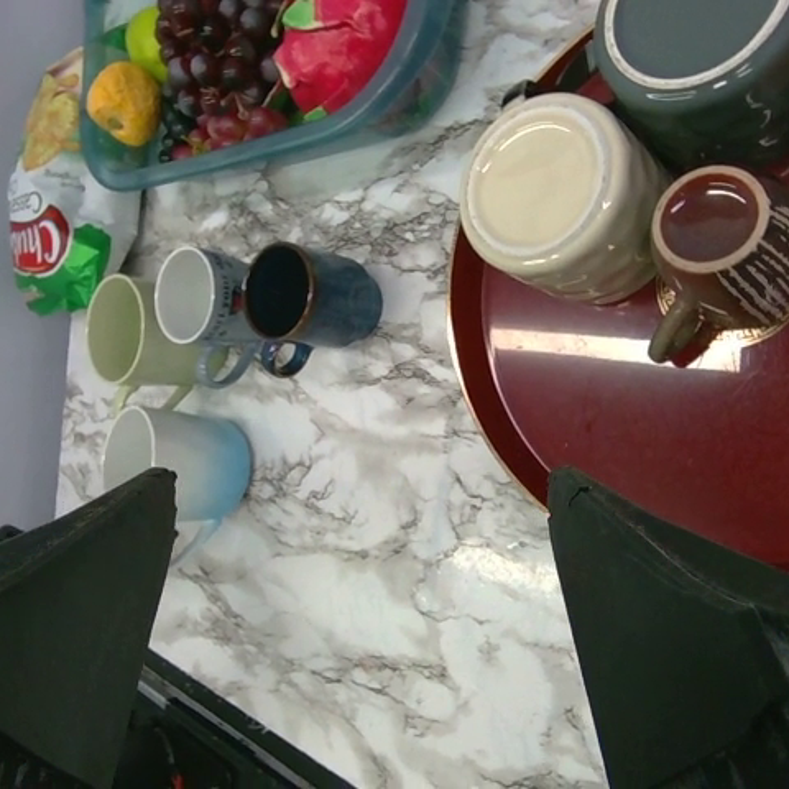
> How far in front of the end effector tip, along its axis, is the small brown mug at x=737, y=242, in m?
Roughly 0.117 meters.
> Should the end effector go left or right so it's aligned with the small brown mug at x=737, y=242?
Looks like right.
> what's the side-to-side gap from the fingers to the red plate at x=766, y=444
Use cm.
About 19.0 centimeters to the right, I think.
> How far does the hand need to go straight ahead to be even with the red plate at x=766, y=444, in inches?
Close to 3.9 inches.
